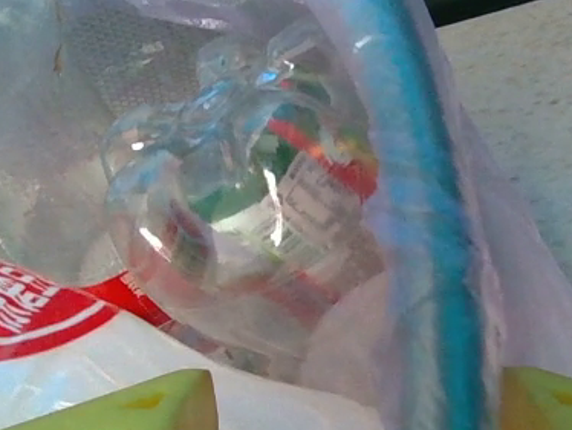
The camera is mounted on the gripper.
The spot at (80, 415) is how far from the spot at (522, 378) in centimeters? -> 5.9
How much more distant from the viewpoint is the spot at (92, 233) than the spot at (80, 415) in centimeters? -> 18.4
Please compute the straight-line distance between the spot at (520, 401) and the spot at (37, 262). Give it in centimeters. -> 23.1
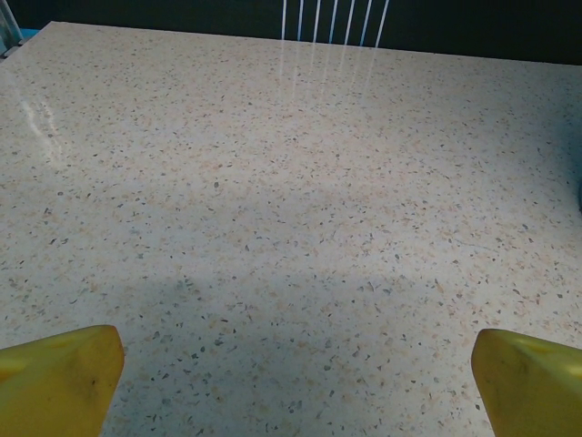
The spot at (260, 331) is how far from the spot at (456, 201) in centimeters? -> 16.5
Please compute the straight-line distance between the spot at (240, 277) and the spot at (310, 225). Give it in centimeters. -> 5.6
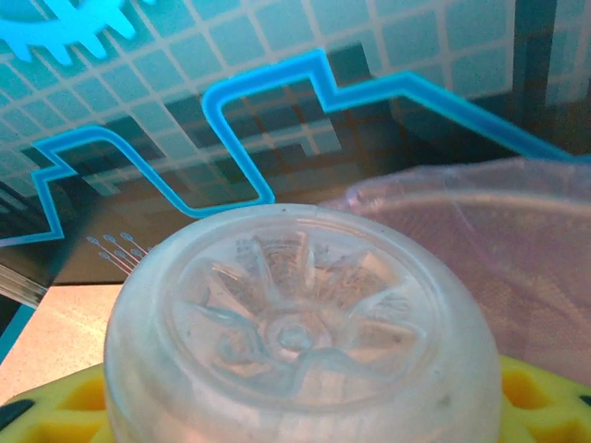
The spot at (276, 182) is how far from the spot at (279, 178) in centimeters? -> 0.6
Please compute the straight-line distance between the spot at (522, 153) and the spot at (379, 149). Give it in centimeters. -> 11.1
